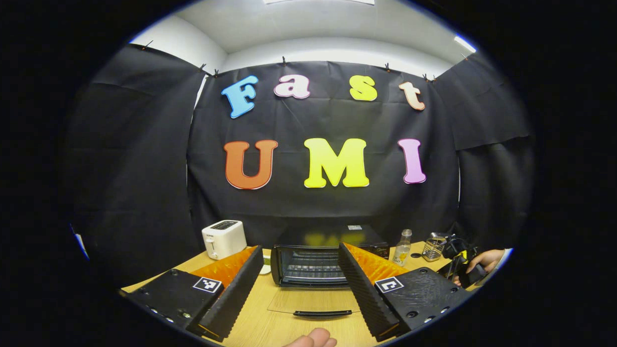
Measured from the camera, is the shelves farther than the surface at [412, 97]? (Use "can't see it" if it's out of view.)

can't see it

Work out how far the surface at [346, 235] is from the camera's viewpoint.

0.448 meters

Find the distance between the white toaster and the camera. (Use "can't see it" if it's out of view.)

0.492 meters

